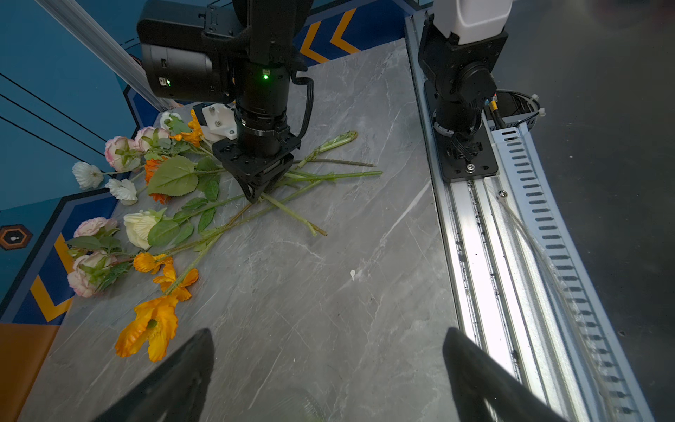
> The green light at (265, 76) sits on which side of the fingers, left or right?
left
> If the gripper moves 400mm in the direction it points, is it still short of the green light at (265, 76), or not?
No
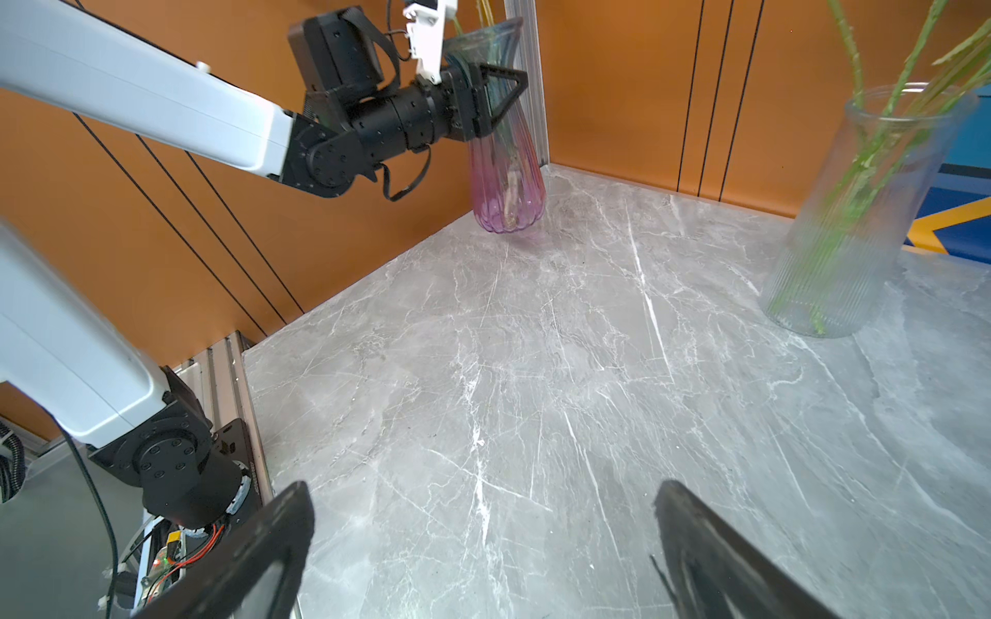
> The purple vase at (507, 181) sits on which side of the fingers, left or right?
right
> If the gripper moves 200mm in the direction it points, is it still short of the purple vase at (507, 181), or not?
Yes
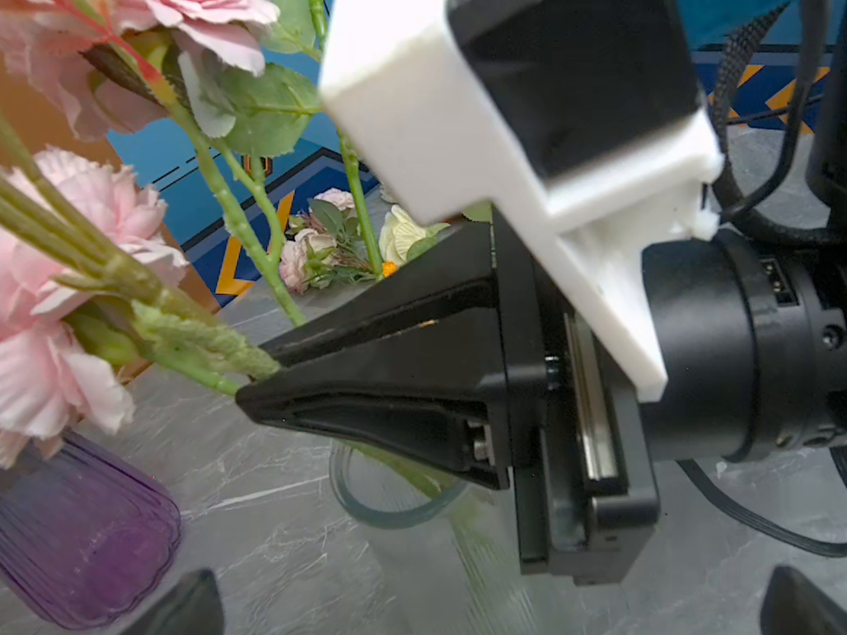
> The purple vase at (66, 535) sits on which side of the fingers, left or right?
left
> If the gripper moves 90mm in the direction it points, is it still short of the purple vase at (66, 535), or not?
Yes
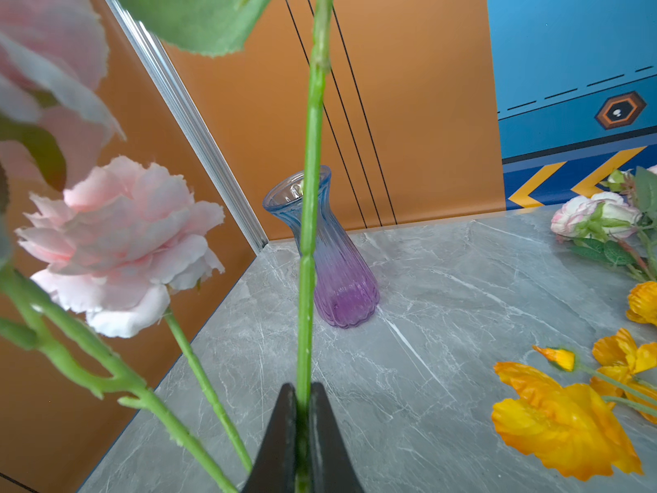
> If the gripper moves 8mm in the direction it points, is it still short of the rose stem at (313, 127), or not?
Yes
